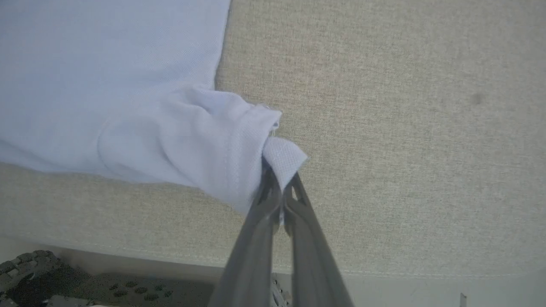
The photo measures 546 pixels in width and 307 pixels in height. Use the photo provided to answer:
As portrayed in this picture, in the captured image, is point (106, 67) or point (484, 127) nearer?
point (106, 67)

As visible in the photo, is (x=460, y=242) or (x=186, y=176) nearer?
(x=186, y=176)

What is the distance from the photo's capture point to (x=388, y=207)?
159 millimetres

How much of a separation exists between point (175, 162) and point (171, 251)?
0.073m

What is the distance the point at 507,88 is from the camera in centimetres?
16.4

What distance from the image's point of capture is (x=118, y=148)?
0.125 metres

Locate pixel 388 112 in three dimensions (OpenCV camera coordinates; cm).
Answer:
(8.6, -3.0, 15.6)

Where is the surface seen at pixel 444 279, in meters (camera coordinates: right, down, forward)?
(0.136, 0.100, 0.162)

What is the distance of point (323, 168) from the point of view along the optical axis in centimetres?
15.5

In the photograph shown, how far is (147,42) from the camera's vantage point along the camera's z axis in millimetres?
142

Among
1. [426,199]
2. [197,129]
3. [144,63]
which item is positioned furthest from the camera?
[426,199]

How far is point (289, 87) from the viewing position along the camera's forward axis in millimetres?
150

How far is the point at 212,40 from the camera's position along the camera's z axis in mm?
143

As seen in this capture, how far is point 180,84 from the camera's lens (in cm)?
14.0

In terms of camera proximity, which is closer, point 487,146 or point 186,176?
point 186,176

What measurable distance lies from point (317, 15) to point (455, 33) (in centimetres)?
11.3

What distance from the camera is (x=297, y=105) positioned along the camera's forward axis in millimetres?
151

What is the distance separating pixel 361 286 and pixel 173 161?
16.1cm

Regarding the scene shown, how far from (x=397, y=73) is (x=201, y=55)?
5.65 inches

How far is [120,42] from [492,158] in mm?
294

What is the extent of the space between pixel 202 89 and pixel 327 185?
0.109m

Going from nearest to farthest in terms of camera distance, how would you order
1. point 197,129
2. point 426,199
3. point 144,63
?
point 197,129 → point 144,63 → point 426,199

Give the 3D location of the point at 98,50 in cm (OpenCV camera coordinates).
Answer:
(-12.0, -7.1, 14.0)
